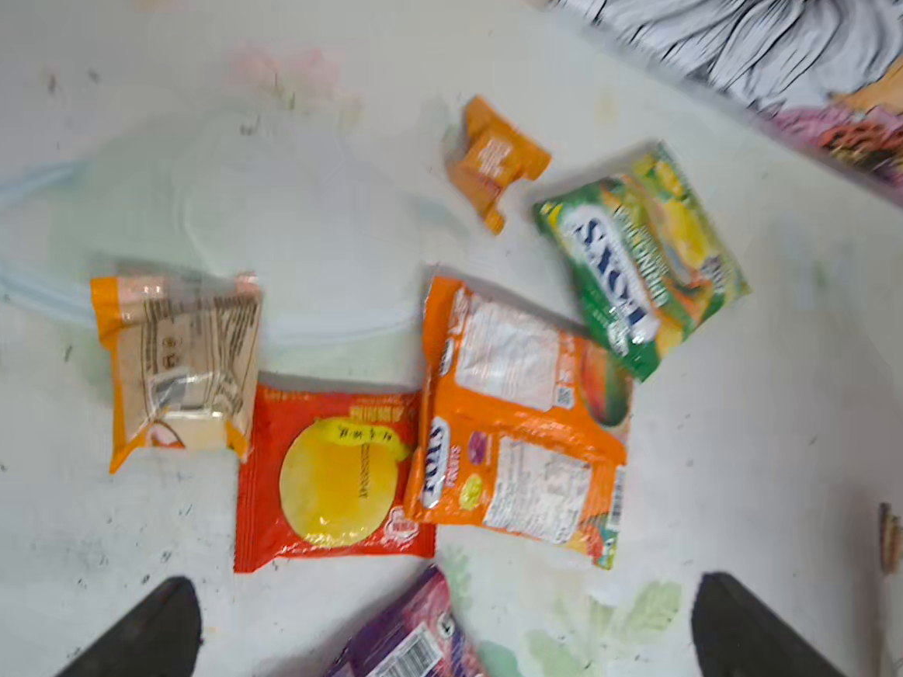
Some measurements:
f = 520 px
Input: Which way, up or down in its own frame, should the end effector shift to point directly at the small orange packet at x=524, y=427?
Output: down
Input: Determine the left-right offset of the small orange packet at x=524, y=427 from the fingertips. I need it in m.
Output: 0.045 right
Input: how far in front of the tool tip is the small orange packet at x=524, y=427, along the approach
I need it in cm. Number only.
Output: 18.2
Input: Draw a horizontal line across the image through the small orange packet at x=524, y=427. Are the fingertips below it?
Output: yes
